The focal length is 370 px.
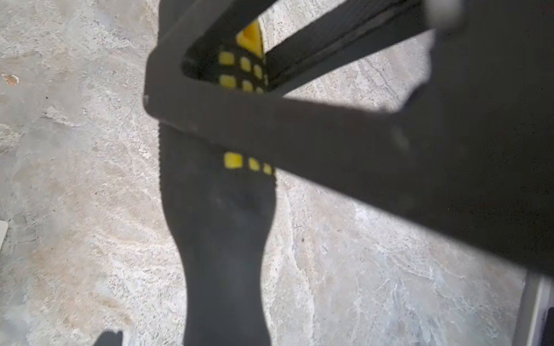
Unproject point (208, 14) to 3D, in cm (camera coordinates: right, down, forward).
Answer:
(-1.4, -3.1, 7.4)

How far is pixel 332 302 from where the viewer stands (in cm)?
29.2

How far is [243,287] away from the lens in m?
0.082

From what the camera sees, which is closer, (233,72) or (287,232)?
(233,72)

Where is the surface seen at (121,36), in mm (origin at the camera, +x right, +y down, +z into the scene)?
(-124, -102, 271)

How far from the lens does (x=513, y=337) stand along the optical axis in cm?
36.5

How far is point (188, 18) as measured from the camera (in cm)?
7.8

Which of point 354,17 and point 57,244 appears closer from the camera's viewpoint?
point 354,17

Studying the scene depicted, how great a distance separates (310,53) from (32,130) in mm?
206

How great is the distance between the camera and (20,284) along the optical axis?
0.627 feet

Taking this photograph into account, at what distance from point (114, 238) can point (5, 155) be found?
0.284 ft

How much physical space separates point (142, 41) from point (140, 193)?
119 mm

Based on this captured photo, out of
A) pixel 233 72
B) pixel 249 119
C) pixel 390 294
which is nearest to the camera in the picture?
pixel 249 119

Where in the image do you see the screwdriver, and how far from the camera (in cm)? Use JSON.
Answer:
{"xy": [222, 243], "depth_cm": 8.0}

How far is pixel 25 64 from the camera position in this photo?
0.225 metres

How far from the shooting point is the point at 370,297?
0.309 meters

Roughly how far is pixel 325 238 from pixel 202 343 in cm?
23.4

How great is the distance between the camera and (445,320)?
33.8 cm
